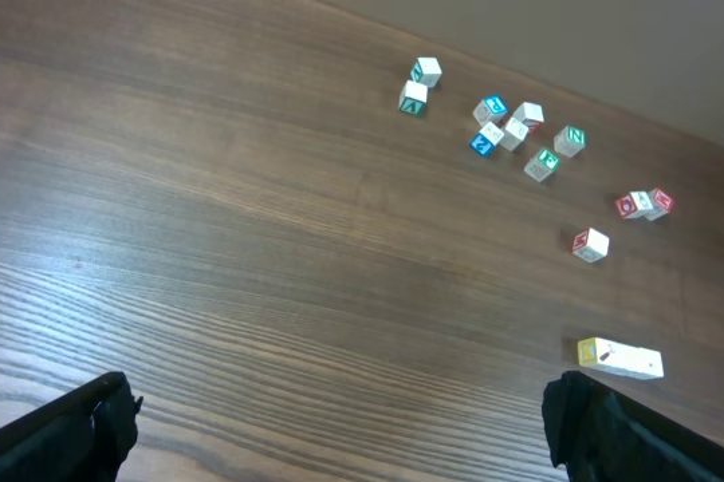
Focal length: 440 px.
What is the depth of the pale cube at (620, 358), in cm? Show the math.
Real size ≈ 9.9 cm
Edges: (578, 349), (663, 368)
Size in pixels = √((663 - 578)² + (368 - 349)²) = 87 px
Distance = focal length · real size / size in pixels = 440 · 9.9 / 87 = 50.1 cm
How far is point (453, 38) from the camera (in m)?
0.680
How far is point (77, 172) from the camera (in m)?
0.458
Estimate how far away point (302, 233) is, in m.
0.494
